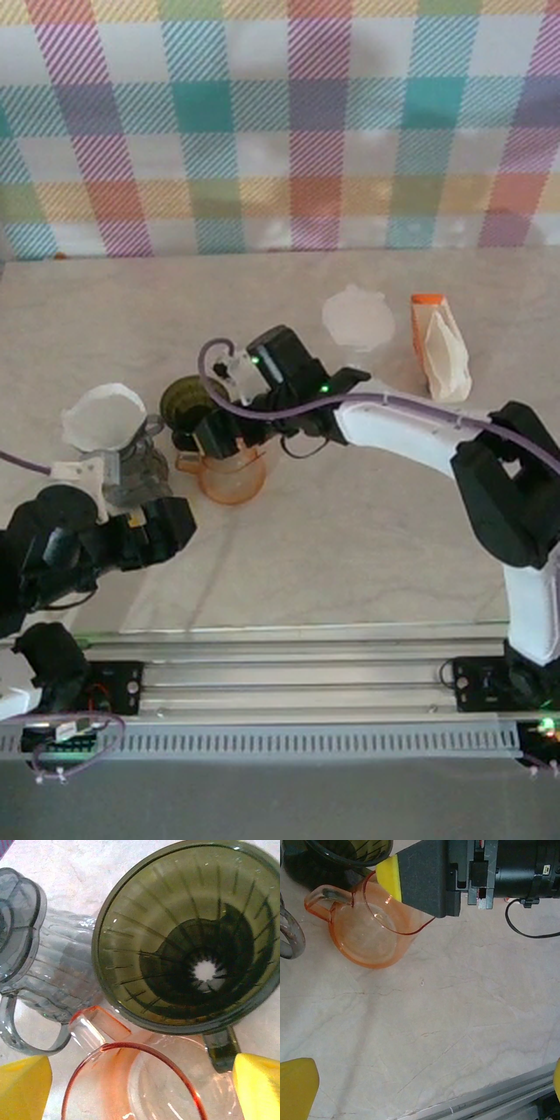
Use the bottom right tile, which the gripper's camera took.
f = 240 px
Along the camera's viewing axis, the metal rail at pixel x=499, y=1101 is 378 millimeters out.
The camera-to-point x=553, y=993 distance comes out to 547 millimeters.
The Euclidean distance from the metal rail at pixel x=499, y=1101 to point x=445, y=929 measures 292 millimeters.
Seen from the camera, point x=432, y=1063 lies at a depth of 324 millimeters.
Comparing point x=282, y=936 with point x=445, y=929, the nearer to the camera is point x=282, y=936.
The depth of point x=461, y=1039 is 362 millimeters.
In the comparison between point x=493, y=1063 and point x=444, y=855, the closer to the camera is point x=444, y=855.
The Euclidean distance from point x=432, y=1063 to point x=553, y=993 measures 380 millimeters.
